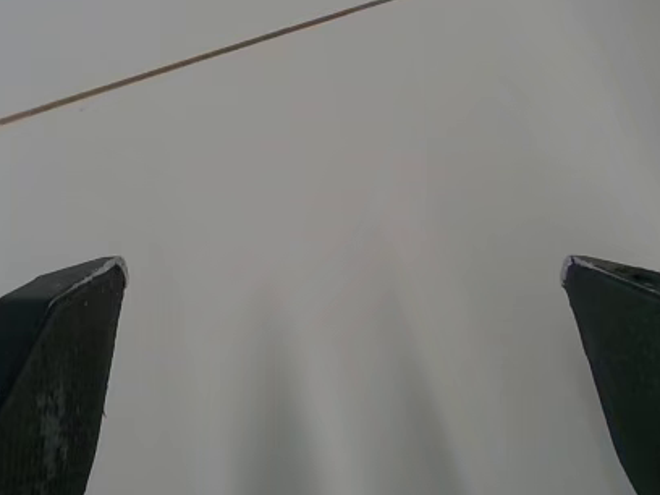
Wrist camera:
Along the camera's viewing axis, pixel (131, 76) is 0.225 m out.
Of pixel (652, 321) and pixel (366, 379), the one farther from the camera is pixel (366, 379).
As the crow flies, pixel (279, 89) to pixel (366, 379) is 0.104 m.
